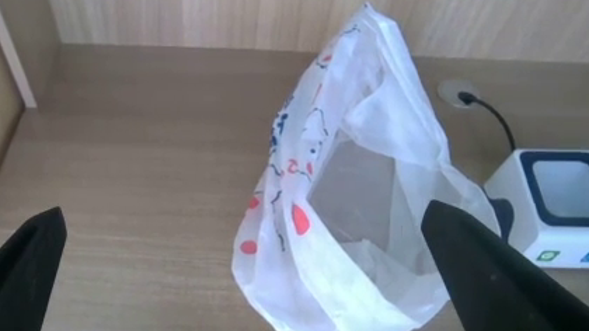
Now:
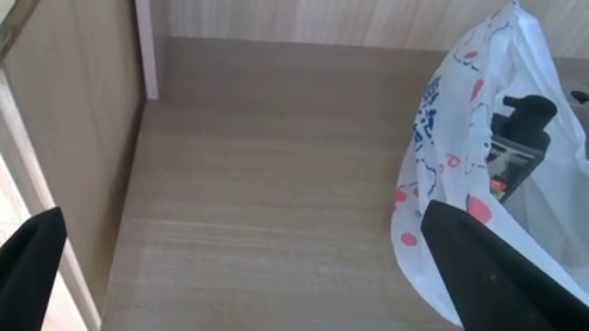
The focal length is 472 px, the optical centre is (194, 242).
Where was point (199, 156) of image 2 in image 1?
[67, 164]
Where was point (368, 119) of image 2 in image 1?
[247, 124]
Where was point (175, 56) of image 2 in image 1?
[63, 63]
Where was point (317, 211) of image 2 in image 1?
[175, 218]
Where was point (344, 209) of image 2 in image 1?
[203, 216]
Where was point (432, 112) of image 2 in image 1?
[284, 117]
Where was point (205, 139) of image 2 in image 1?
[76, 147]
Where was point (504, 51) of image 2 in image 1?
[349, 54]
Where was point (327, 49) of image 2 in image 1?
[219, 53]
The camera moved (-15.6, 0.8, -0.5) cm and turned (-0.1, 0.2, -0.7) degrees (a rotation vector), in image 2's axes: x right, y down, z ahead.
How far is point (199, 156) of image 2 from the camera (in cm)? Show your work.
Same point in image 1: (67, 164)
Lens distortion: small
Without the rotation = (67, 164) rotated by (0.1, -0.2, 0.7) degrees = (66, 162)
Shift in x = 66 - 199 = -133 px
Pixels from centre = 66 - 194 = -128 px
Depth = (focal length · move right - pixels from centre · move ahead) / shift = (472 · (-15.6) - (-128) · (-0.5)) / (-133) = (-7363.2 - 64) / (-133) = -7427.2 / (-133) = 55.8 cm
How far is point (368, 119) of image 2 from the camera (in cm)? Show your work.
Same point in image 1: (247, 124)
Lens distortion: small
Without the rotation = (247, 124) rotated by (0.1, -0.2, 0.7) degrees = (247, 124)
Shift in x = 247 - 368 = -121 px
Pixels from centre = 247 - 194 = 53 px
Depth = (focal length · move right - pixels from centre · move ahead) / shift = (472 · (-15.6) - 53 · (-0.5)) / (-121) = (-7363.2 - (-26.5)) / (-121) = -7336.7 / (-121) = 60.6 cm
